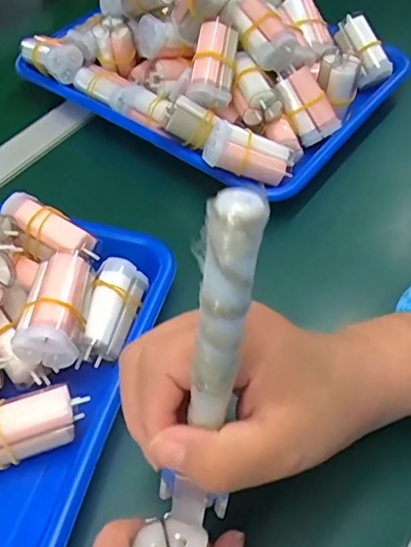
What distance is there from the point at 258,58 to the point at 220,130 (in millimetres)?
85

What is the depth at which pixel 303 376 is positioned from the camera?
0.736ft

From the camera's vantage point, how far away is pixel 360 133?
546 millimetres

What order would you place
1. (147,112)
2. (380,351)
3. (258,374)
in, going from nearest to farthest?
(258,374) < (380,351) < (147,112)

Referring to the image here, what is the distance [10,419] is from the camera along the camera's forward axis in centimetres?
29.9

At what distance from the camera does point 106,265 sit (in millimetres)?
358

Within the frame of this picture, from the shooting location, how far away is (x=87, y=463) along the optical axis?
0.303 meters

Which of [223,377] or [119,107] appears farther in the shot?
[119,107]

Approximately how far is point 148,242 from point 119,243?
0.021 metres

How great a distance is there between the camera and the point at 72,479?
0.301m

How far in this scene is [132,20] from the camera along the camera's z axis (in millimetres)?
491

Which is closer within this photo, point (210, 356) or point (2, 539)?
point (210, 356)

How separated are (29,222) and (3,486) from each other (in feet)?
0.537

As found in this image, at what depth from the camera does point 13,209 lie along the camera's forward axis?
1.189 ft

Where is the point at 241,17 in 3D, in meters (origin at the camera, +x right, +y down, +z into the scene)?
(0.030, -0.218, 0.440)

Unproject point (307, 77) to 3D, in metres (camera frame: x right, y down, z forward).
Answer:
(0.088, -0.169, 0.448)

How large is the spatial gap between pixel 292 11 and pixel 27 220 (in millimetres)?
319

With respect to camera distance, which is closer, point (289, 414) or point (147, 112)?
point (289, 414)

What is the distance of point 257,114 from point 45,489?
0.306 meters

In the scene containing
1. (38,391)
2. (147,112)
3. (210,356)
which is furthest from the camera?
(147,112)

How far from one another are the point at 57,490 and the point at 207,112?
295 mm

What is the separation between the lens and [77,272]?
13.16 inches

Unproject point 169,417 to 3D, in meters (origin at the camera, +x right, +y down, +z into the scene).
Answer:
(-0.014, 0.058, 0.218)
